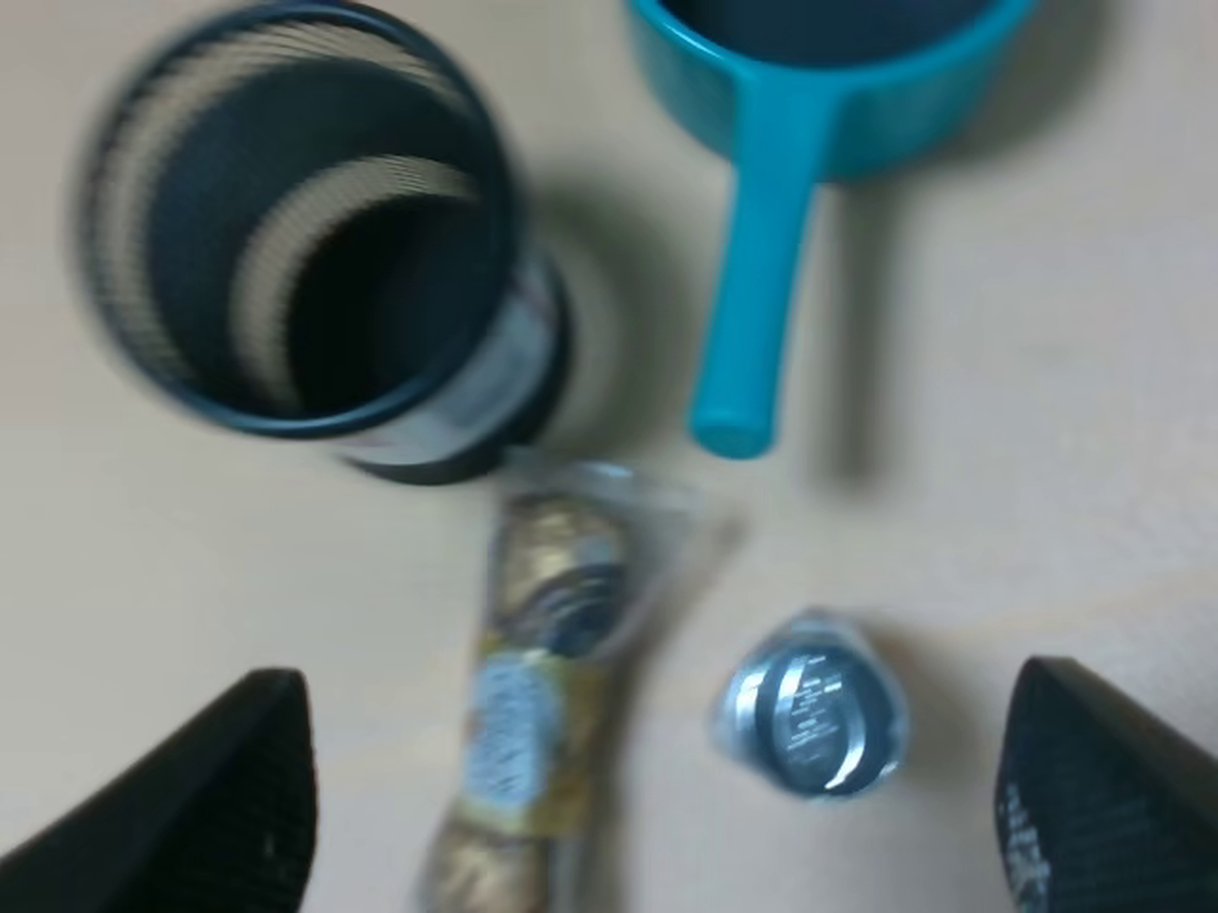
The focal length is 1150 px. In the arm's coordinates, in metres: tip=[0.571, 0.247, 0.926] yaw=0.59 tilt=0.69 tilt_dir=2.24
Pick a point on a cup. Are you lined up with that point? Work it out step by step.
Cup: pixel (809, 90)
Spot straight below the gripper: (676, 774)
Offset right in the image ≈ 0.036 m
Offset up in the image ≈ 0.148 m
Image right, in the arm's axes = (cos(yaw), sin(yaw)) = (cos(0.59), sin(0.59)) = (0.831, 0.556)
Image up, in the arm's axes = (-sin(yaw), cos(yaw)) = (-0.556, 0.831)
Move = offset right × image right + offset up × image up = 0.036 × (0.831, 0.556) + 0.148 × (-0.556, 0.831) = (-0.052, 0.143) m
New position = tip + move = (0.571, 0.247) + (-0.052, 0.143) = (0.519, 0.390) m
Distance to move = √((-0.052)² + 0.143²) = 0.152 m
Lined up (within 0.02 m)? 0.152 ≥ 0.02, so no
